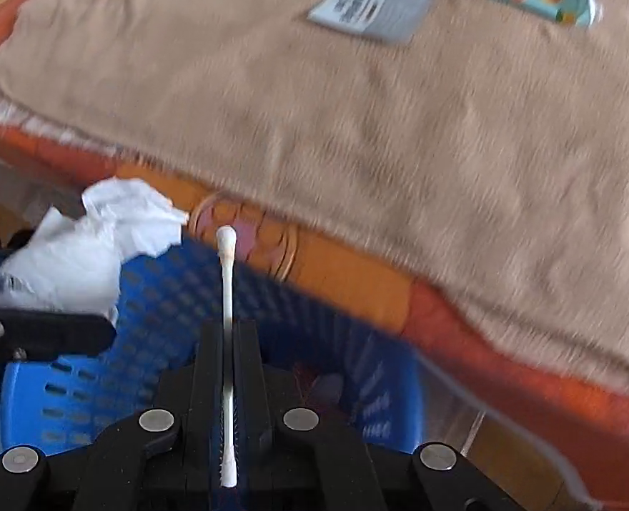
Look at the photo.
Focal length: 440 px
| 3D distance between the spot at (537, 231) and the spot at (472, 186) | 36 mm |
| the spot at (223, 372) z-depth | 104 mm |
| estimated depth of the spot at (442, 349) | 171 mm |
